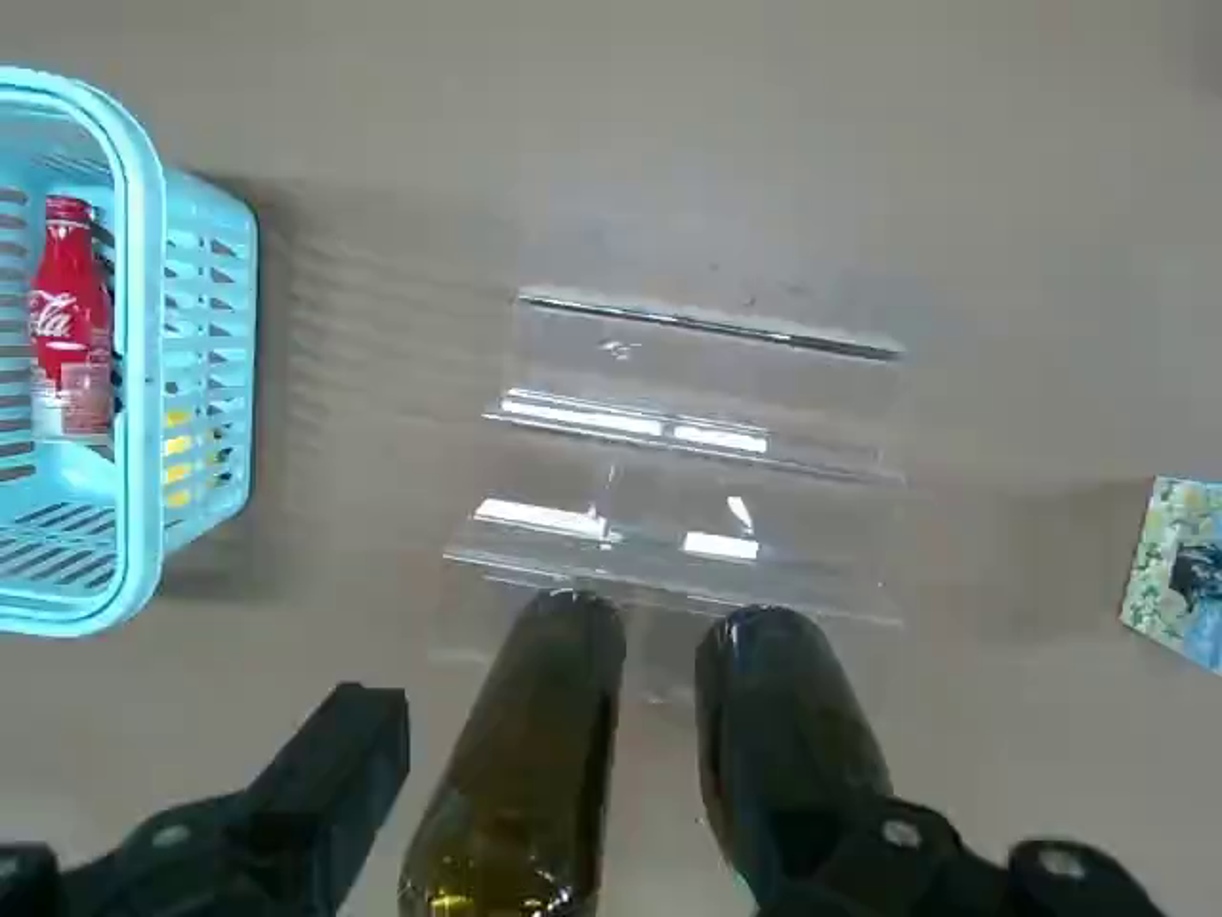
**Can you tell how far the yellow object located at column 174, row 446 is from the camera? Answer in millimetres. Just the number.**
487

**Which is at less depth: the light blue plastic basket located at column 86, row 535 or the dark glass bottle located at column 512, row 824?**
dark glass bottle

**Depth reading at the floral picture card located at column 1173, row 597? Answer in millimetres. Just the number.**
535

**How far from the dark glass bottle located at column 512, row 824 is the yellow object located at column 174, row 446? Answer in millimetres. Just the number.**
370

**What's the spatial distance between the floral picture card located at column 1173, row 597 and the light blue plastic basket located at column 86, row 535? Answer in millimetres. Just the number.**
804

